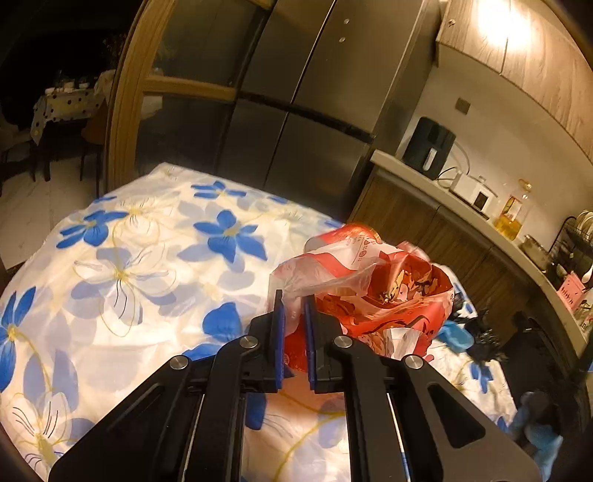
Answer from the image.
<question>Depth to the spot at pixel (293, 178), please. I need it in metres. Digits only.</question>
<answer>0.937</answer>
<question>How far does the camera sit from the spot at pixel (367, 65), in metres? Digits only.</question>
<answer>0.616</answer>
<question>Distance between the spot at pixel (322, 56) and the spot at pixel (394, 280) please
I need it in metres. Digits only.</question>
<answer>0.941</answer>
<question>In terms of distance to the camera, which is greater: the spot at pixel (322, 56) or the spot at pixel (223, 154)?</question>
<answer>spot at pixel (223, 154)</answer>
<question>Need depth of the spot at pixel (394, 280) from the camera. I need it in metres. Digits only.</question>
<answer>0.132</answer>
